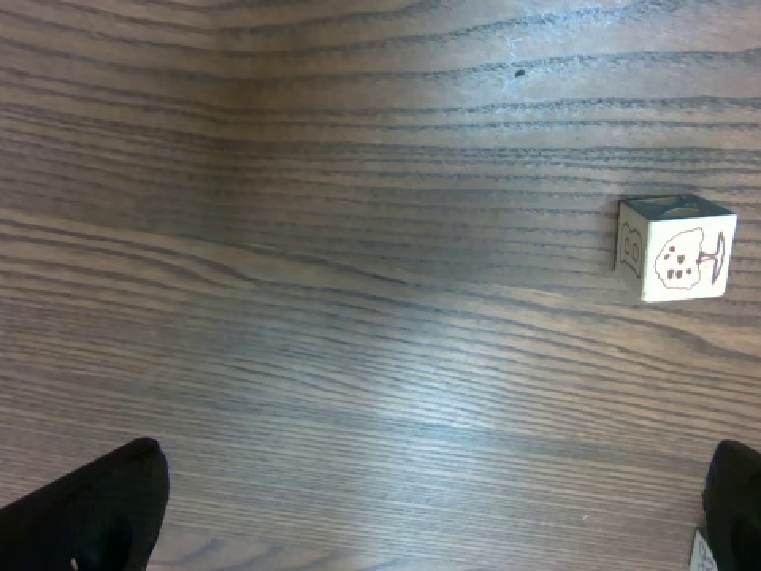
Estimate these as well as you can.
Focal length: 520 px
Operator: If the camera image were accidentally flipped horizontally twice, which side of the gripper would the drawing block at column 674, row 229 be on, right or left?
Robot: right
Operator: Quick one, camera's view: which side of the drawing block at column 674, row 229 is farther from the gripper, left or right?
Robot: right
